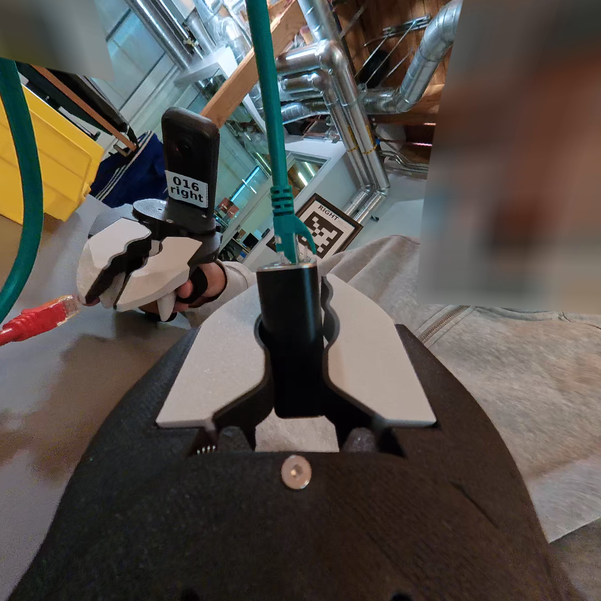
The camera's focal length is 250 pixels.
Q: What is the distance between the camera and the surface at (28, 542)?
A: Depth: 9.3 cm.
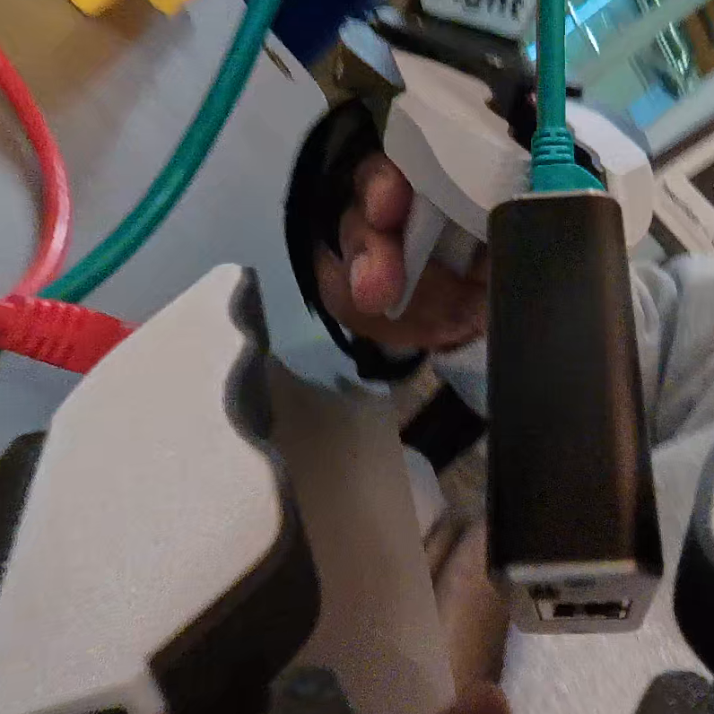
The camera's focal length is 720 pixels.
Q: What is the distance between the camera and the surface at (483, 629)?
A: Depth: 28.3 cm.
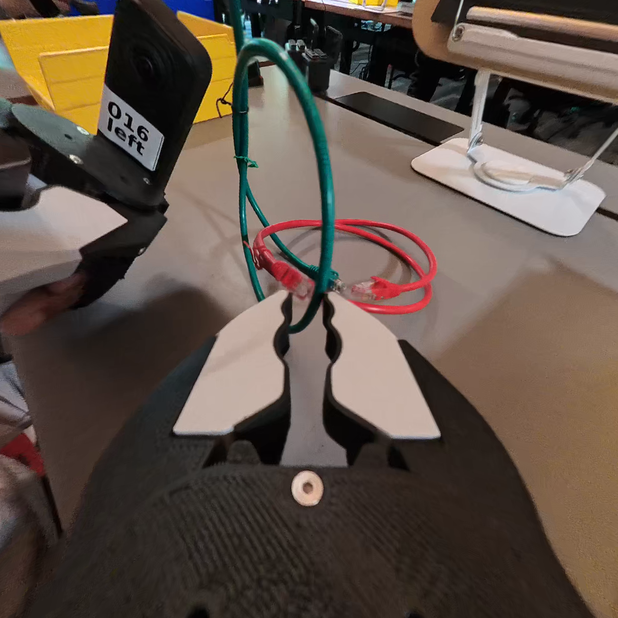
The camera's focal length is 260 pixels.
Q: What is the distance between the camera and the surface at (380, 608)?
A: Depth: 3.8 cm.
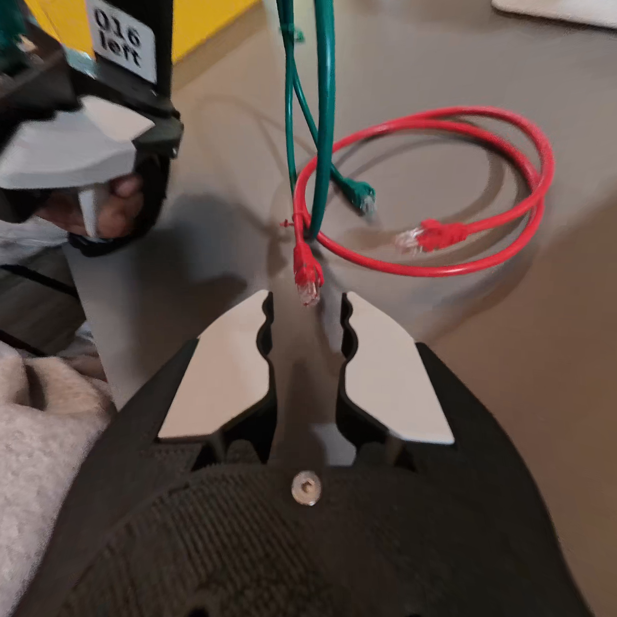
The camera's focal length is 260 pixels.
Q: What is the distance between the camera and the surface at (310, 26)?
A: Depth: 32.7 cm.
